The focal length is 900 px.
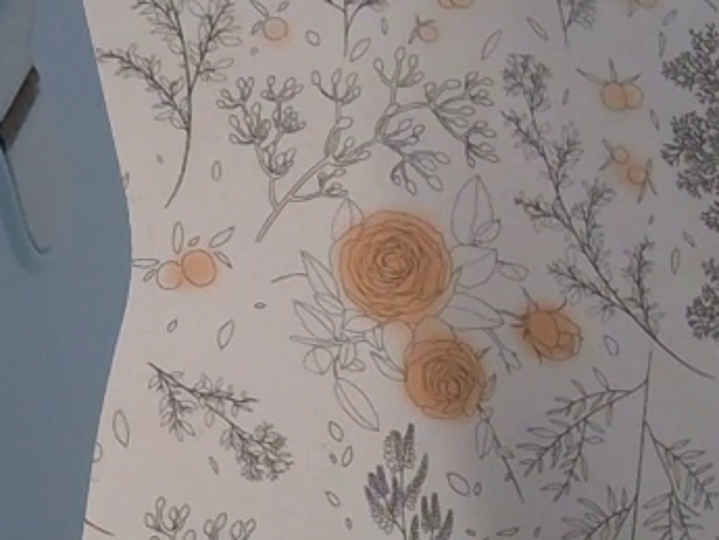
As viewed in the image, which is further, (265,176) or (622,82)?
(622,82)

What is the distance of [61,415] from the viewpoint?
8.8 cm

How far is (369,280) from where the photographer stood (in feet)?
0.997

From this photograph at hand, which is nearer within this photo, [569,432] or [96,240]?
[96,240]

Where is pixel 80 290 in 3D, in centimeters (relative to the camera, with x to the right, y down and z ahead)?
(-3.2, 0.2, 10.0)

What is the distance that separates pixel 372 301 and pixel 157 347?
73mm

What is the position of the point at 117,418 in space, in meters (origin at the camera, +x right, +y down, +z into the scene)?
(-0.077, 0.047, 0.276)

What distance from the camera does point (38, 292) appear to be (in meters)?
0.086

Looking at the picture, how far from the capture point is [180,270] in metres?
0.293

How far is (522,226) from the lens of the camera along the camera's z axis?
319 mm

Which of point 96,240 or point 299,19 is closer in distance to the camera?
point 96,240

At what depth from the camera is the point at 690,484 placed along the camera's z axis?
30.3cm

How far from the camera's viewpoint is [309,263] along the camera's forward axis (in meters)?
0.302

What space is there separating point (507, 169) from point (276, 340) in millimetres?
102

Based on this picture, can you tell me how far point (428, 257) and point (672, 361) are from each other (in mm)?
88

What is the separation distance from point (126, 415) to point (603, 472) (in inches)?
6.08

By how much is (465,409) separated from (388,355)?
0.099 feet

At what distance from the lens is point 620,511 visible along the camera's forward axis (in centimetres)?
29.6

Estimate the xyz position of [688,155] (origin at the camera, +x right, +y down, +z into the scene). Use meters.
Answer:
(0.113, -0.039, 0.338)

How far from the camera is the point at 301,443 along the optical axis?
28.4 cm

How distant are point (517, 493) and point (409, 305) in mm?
69

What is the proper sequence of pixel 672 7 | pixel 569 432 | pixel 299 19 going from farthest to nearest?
pixel 672 7, pixel 299 19, pixel 569 432

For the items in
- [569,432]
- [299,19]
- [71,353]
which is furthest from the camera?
[299,19]
